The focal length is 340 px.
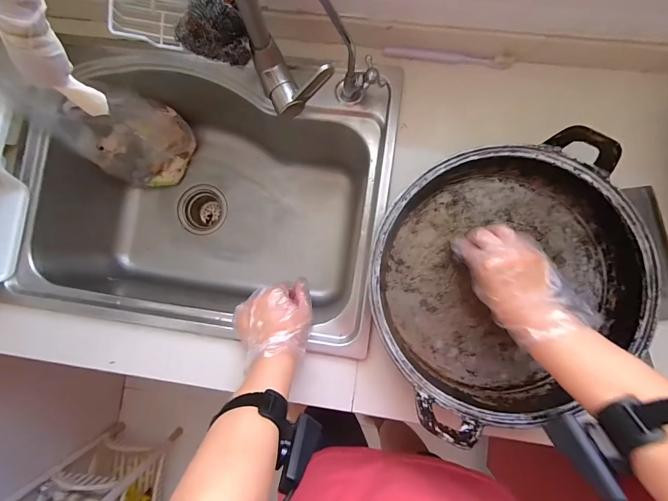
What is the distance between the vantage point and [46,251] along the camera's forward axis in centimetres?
51.1

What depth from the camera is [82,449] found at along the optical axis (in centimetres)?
108.8

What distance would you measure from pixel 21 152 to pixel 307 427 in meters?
0.582

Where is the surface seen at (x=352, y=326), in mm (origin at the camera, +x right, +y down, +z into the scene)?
(26, 111, 491)

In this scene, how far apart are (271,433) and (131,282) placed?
1.704 ft

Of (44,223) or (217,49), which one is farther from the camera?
(44,223)

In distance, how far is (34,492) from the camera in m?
0.923

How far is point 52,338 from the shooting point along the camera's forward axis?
53.3 cm

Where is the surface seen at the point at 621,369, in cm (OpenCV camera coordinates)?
(25.3, 10.5, 30.7)

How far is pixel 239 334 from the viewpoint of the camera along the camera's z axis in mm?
466

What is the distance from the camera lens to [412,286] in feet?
1.578

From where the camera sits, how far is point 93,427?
3.721 ft

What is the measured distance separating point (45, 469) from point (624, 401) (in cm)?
139.0

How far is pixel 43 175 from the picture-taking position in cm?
52.0

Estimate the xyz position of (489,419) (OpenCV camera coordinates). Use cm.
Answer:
(18.6, 20.4, 41.5)

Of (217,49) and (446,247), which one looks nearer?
(217,49)

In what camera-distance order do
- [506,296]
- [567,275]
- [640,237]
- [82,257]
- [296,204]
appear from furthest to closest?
1. [296,204]
2. [82,257]
3. [567,275]
4. [640,237]
5. [506,296]

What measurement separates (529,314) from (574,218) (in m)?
0.200

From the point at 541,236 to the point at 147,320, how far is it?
0.635 metres

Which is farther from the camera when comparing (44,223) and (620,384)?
(44,223)

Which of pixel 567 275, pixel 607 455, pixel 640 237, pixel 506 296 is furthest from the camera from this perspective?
pixel 567 275

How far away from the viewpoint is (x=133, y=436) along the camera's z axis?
1293 millimetres

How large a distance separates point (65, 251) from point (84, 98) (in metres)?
0.347
